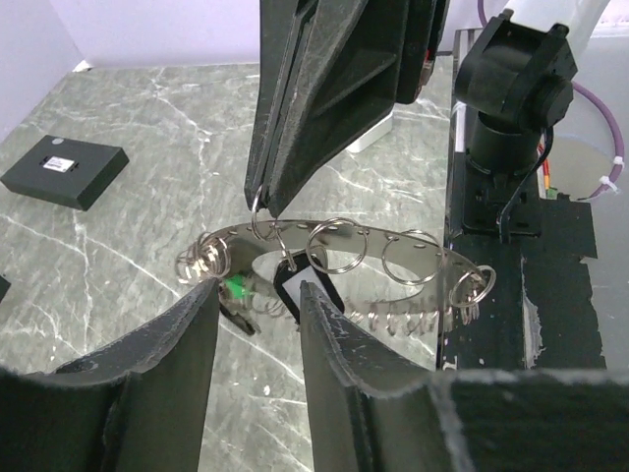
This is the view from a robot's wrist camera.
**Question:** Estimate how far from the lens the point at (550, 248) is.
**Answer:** Roughly 40.5 centimeters.

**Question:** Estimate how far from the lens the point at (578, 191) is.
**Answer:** Roughly 44.3 centimeters.

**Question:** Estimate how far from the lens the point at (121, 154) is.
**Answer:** Roughly 56.6 centimeters.

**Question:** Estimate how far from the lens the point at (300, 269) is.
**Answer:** Roughly 16.1 centimeters.

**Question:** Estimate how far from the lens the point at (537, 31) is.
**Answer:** Roughly 34.9 centimeters.

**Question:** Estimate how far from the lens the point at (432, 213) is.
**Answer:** Roughly 45.3 centimeters.

